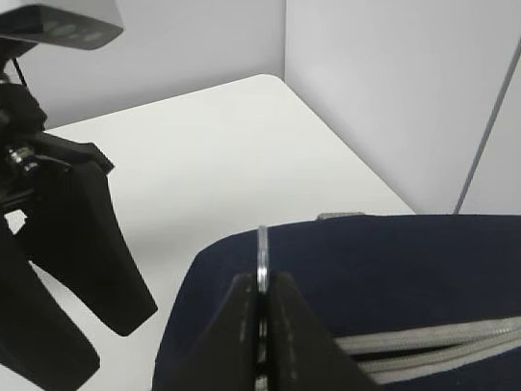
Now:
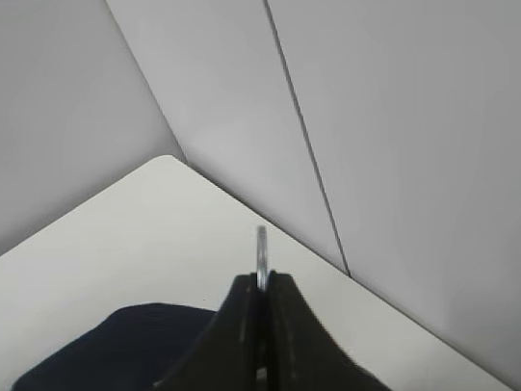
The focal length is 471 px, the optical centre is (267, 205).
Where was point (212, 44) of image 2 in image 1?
[422, 16]
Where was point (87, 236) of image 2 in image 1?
[192, 129]
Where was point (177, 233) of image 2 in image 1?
[285, 158]
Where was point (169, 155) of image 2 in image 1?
[276, 76]
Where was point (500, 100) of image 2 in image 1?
out of view
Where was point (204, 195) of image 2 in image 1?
[311, 132]
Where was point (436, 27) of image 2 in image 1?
out of view
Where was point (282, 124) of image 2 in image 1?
[463, 110]
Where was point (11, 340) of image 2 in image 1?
[124, 199]
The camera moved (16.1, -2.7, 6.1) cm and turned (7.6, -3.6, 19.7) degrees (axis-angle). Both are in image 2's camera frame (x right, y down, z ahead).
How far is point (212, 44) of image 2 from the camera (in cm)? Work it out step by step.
Match in image 1: (422, 16)
Lens distortion: small
Corrected for the turn = (422, 16) rotated by (-7.6, 3.6, -19.7) degrees = (386, 37)
Disparity in x = 386 - 212 = 174 px
Pixels from centre = 386 - 267 = 119 px
Depth = (focal length * move right - pixels from centre * move ahead) / disparity = (471 * 16.1 - 119 * 6.1) / 174 = (7583.1 - 725.9) / 174 = 6857.2 / 174 = 39.4 cm
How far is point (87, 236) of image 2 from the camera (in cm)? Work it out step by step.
Match in image 1: (192, 129)
Lens distortion: small
Corrected for the turn = (192, 129) rotated by (-7.6, 3.6, -19.7) degrees = (212, 215)
Disparity in x = 212 - 87 = 125 px
Pixels from centre = 212 - 267 = -55 px
Depth = (focal length * move right - pixels from centre * move ahead) / disparity = (471 * 16.1 - (-55) * 6.1) / 125 = (7583.1 - (-335.5)) / 125 = 7918.6 / 125 = 63.3 cm
